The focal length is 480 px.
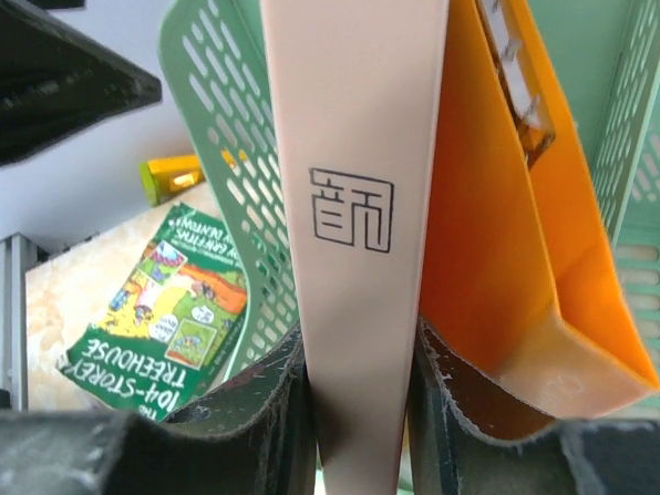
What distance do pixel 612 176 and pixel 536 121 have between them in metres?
0.17

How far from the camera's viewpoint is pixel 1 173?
1.889 feet

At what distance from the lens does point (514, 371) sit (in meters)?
0.11

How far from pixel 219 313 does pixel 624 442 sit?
0.44 m

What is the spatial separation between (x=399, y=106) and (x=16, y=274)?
2.177ft

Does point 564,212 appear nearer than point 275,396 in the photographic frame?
No

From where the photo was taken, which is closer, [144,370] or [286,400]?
[286,400]

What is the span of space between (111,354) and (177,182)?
0.23m

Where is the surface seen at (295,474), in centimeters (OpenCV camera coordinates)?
(-0.6, 4.1, 8.7)

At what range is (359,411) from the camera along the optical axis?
10.6cm

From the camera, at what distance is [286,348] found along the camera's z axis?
0.11 meters

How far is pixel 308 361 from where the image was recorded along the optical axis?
0.10 m

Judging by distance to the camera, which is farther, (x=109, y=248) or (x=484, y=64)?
(x=109, y=248)

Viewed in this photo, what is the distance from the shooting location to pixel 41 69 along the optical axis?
0.630 feet

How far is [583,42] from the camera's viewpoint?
0.868 feet

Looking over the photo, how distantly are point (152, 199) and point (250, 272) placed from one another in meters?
0.30

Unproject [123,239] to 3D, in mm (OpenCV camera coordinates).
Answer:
(-239, -9, 584)

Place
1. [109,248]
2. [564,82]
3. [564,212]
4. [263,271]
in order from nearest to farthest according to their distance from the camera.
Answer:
[564,212] < [564,82] < [263,271] < [109,248]

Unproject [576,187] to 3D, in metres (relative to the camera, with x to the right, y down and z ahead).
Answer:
(0.061, -0.015, 0.113)

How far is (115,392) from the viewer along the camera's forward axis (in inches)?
17.32

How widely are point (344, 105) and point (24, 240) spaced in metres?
0.69

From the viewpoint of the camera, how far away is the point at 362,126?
6.6cm

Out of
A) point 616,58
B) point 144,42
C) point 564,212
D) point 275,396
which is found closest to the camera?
point 275,396
